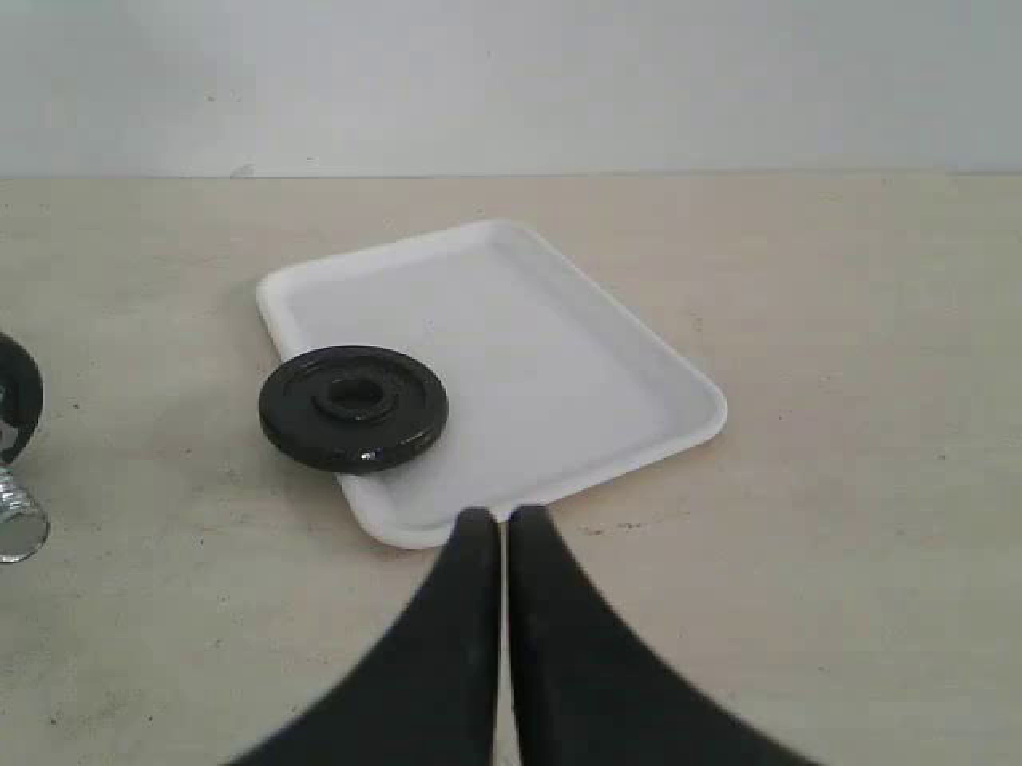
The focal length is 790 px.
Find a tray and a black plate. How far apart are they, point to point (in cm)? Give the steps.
Tray: at (543, 342), depth ≈ 47.2 cm
Black plate: at (387, 428), depth ≈ 37.8 cm
Gap in the image plane ≈ 9.0 cm
Depth gap = 47.2 − 37.8 = 9.4 cm
Total distance = √(gap in the image plane² + depth gap²) = √(9.0² + 9.4²) = 13.0 cm
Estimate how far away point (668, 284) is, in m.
0.528
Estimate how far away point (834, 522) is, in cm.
35.6
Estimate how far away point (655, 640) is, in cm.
30.8
